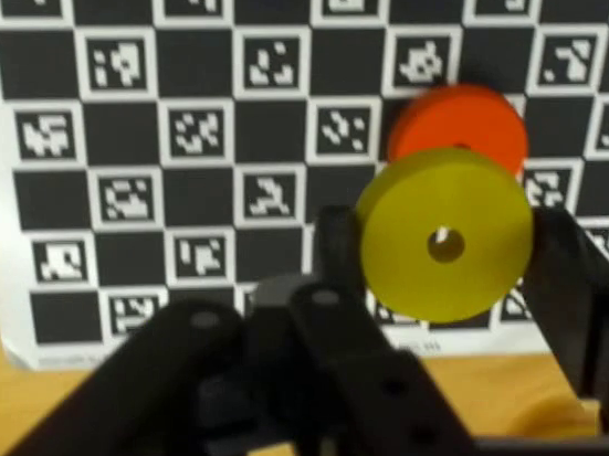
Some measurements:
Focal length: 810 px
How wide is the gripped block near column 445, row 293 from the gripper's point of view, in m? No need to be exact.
0.04 m
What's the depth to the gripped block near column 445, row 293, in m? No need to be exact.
0.16 m
